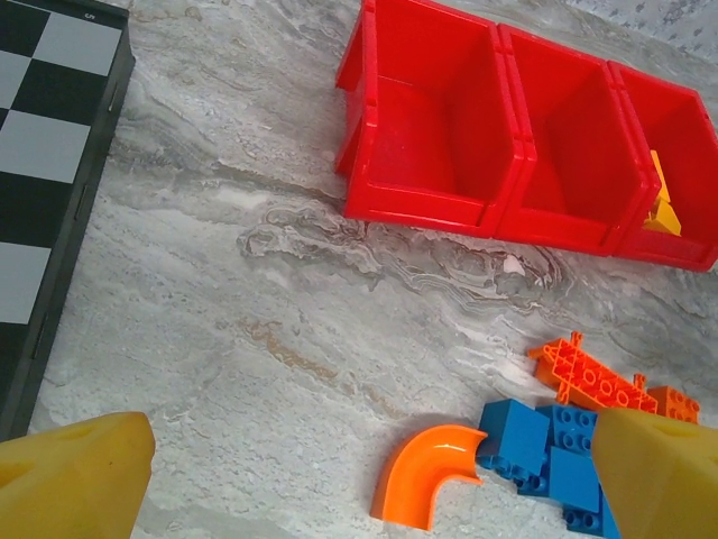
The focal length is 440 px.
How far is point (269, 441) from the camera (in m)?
0.259
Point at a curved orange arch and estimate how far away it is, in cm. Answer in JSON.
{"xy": [438, 455], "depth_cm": 27.9}
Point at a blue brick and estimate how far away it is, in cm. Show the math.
Location: (512, 449)
Edges: (505, 478), (518, 403)
Size in pixels = sqrt((518 - 505)^2 + (478 - 403)^2) = 76 px
Actual size ≈ 5.0 cm
Distance = focal length * actual size / size in pixels = 440 * 5.0 / 76 = 28.9 cm
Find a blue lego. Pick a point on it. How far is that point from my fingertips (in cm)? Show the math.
Where the fingertips would meet: at (370, 435), depth ≈ 9.3 cm
Blue lego: at (567, 480), depth ≈ 27.9 cm
Forward = object depth - fingertip depth = 27.9 - 9.3 = 18.6 cm
Right of the fingertips ≈ 12.9 cm
Down from the fingertips ≈ 9.9 cm
Distance = sqrt(forward^2 + right^2 + down^2) = sqrt(18.6^2 + 12.9^2 + 9.9^2) = 24.7 cm
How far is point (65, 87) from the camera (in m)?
0.257
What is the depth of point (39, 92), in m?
0.251
